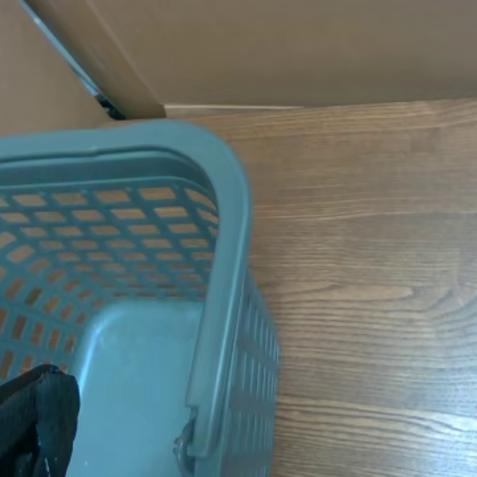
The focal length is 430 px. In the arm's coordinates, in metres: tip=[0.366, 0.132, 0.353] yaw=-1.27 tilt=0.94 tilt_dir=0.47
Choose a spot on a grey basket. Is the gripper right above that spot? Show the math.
Grey basket: at (40, 257)
Where the gripper would land: (358, 442)
Gap right in the image ~ -0.273 m
Gap up in the image ~ 0.153 m
Image right, in the arm's axes = (cos(yaw), sin(yaw)) = (cos(-1.27), sin(-1.27)) = (0.296, -0.955)
Image up, in the arm's axes = (-sin(yaw), cos(yaw)) = (0.955, 0.296)
Move = gap right * image right + gap up * image up = -0.273 * (0.296, -0.955) + 0.153 * (0.955, 0.296) = (0.065, 0.306) m
Target = tip + move = (0.366, 0.132) + (0.065, 0.306) = (0.431, 0.438) m
Distance to move = sqrt(0.065**2 + 0.306**2) = 0.313 m
Lined up (within 0.02 m)? 0.313 >= 0.02, so no
